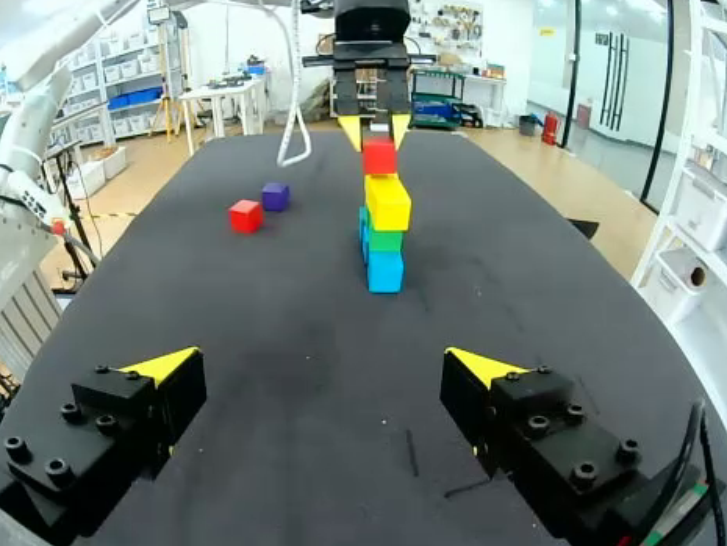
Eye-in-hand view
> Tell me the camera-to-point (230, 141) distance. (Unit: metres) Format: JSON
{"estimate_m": 0.71}
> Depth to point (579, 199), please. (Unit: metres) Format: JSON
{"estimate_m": 2.46}
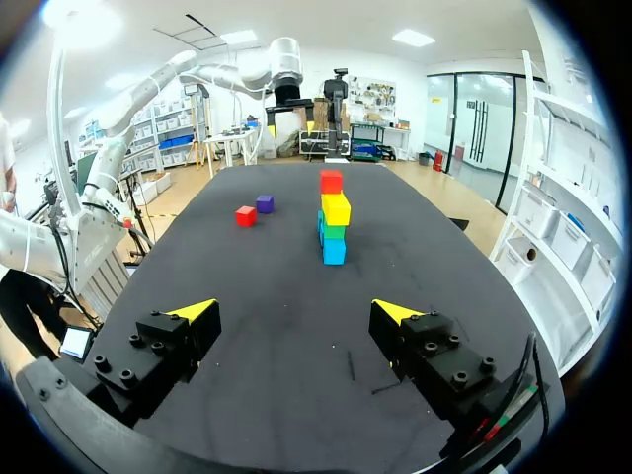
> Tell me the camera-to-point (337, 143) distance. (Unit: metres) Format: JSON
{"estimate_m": 2.57}
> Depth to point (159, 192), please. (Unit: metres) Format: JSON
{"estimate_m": 2.71}
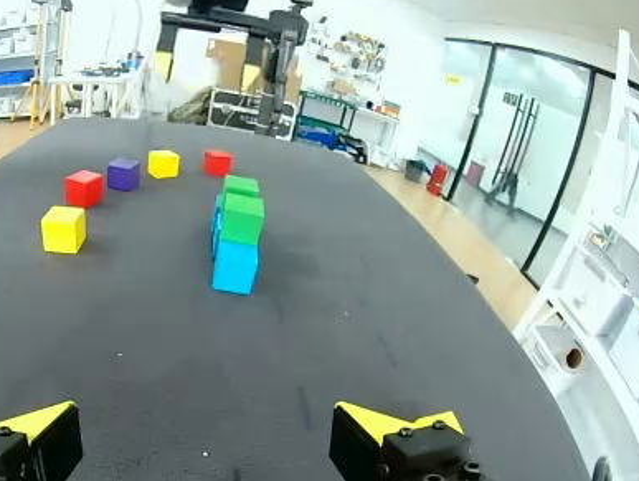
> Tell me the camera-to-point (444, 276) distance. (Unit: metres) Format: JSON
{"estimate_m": 0.43}
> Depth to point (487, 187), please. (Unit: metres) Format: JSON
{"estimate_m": 4.12}
